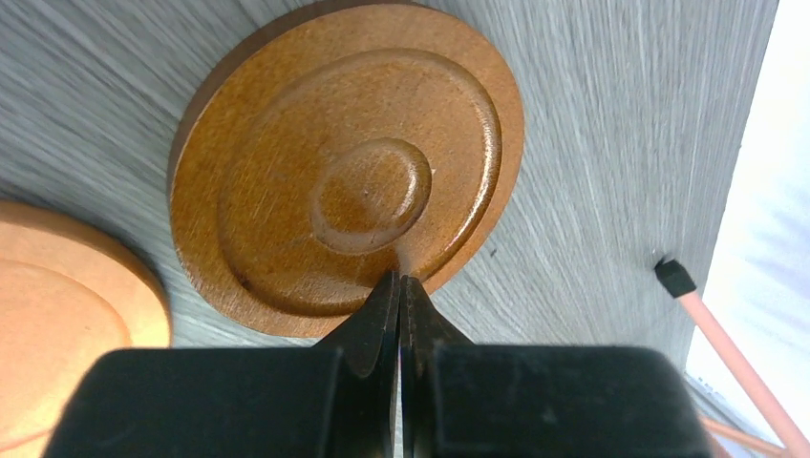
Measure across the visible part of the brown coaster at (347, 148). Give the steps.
True span: about 10.0 cm
Edges: (172, 227), (517, 89)
Apparent span = sqrt((517 - 172)^2 + (227 - 89)^2) = 372 px
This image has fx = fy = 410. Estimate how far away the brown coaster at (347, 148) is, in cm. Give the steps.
Distance = focal length * true span / apparent span = 410 * 10.0 / 372 = 11.0 cm
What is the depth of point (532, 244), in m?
0.202
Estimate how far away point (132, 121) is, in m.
0.089
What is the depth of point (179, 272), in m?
0.116
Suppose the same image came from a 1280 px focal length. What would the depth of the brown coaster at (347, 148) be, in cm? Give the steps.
Distance = focal length * true span / apparent span = 1280 * 10.0 / 372 = 34.4 cm
